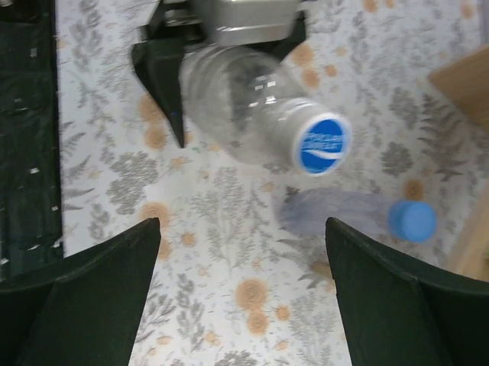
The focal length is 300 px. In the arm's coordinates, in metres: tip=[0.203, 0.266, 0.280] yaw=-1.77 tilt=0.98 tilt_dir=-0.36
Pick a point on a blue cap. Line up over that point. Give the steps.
Blue cap: pixel (322, 142)
Where the gripper would land: (198, 216)
Error right in the picture ≈ 0.028 m
Error up in the picture ≈ 0.035 m
Picture right, in the arm's axes = (cos(yaw), sin(yaw)) = (cos(-1.77), sin(-1.77)) = (-0.198, -0.980)
Picture up, in the arm's axes = (-sin(yaw), cos(yaw)) = (0.980, -0.198)
Move = error right × picture right + error up × picture up = 0.028 × (-0.198, -0.980) + 0.035 × (0.980, -0.198) = (0.029, -0.034) m
Goal = tip + move = (0.203, 0.266) + (0.029, -0.034) = (0.232, 0.232) m
Distance to move = √(0.029² + (-0.034)²) = 0.045 m
Already lined up (within 0.02 m)? 0.045 ≥ 0.02, so no
